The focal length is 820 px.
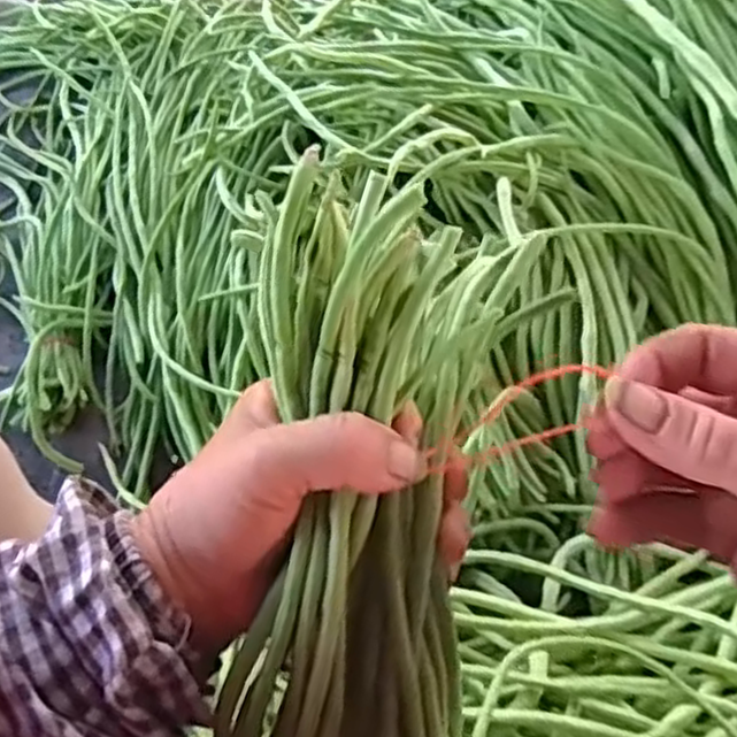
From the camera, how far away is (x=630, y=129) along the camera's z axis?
0.662 m

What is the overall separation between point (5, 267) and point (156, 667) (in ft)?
1.846

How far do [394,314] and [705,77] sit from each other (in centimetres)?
49.1

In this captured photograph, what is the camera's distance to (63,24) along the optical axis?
803 millimetres

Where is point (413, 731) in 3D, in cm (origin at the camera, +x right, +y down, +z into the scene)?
(1.2, 11.9, 30.4)

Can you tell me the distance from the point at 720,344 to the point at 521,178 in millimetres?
367

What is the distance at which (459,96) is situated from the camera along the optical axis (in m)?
0.644

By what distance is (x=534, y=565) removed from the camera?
59.1cm

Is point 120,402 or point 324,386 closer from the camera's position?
point 324,386

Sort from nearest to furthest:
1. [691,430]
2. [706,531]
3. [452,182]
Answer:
[691,430], [706,531], [452,182]

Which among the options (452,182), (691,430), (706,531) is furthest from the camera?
(452,182)

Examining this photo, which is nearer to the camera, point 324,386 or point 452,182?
point 324,386

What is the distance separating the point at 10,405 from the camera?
0.661m

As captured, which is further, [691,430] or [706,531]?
[706,531]

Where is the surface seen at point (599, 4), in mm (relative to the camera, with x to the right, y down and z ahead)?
(192, -308, 696)

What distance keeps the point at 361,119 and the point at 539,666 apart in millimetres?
407

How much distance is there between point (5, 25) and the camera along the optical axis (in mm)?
837

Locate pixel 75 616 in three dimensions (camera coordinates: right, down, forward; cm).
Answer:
(-9.3, 7.7, 26.0)

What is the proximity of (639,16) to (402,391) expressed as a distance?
0.534m

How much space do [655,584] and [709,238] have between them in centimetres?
25.2

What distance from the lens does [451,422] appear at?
0.306 metres

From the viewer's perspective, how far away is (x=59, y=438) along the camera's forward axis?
26.82 inches

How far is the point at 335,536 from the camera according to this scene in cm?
27.3
